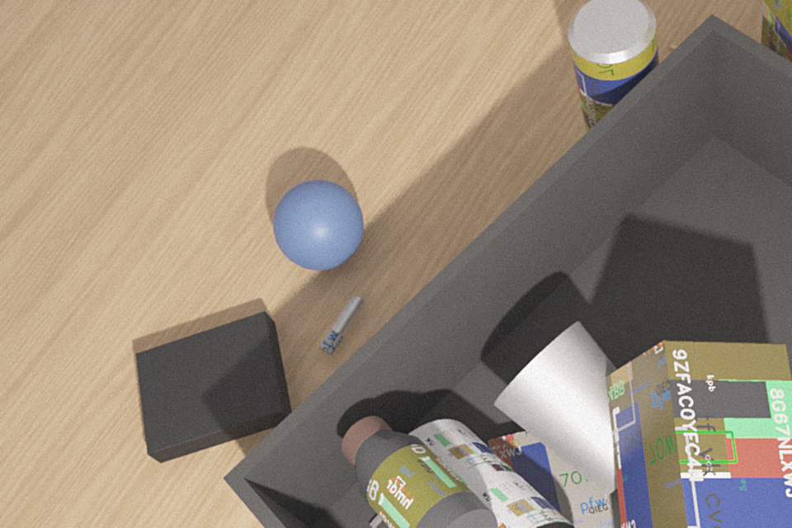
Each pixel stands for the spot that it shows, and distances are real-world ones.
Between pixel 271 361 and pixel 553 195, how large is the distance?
22.9cm

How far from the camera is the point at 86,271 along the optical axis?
861 millimetres

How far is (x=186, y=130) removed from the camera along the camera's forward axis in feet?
2.948

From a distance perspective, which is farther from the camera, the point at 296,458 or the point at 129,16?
the point at 129,16

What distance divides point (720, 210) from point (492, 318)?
174 millimetres

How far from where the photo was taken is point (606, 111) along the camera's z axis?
71.5 centimetres

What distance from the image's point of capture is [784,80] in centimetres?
65.1

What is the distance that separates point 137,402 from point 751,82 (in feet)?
1.536

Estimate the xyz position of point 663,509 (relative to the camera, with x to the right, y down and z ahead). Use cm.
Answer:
(13.3, 12.2, 55.4)

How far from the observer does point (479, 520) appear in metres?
0.570

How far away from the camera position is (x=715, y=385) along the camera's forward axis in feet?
1.830

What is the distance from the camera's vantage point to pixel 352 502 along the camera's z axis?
2.363 ft

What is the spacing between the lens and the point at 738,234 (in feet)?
2.413

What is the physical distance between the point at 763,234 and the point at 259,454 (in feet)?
1.174

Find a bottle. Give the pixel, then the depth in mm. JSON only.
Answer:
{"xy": [410, 481], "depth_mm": 581}

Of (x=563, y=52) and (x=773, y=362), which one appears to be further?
(x=563, y=52)

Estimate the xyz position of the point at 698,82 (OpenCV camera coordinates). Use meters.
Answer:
(0.191, -0.115, 0.703)

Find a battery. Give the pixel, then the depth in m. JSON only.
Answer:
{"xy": [342, 325], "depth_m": 0.772}

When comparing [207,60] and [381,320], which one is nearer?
[381,320]
